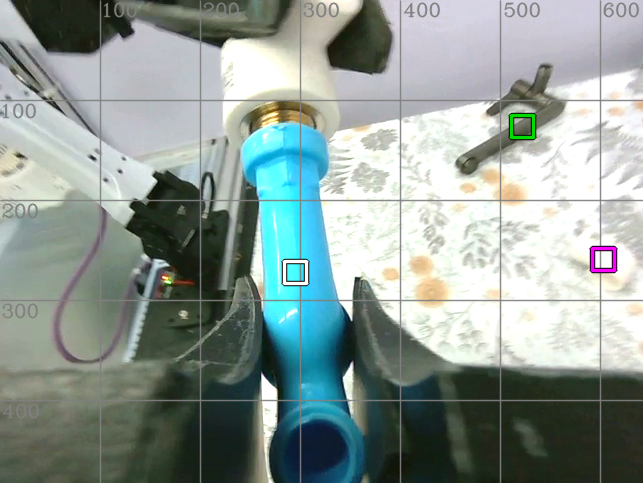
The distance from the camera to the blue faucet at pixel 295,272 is 106 mm.
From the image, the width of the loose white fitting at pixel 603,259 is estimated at 43 mm.
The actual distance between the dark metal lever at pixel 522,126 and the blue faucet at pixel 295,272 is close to 575 mm.
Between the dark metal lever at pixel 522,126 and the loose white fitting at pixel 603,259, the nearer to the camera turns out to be the loose white fitting.
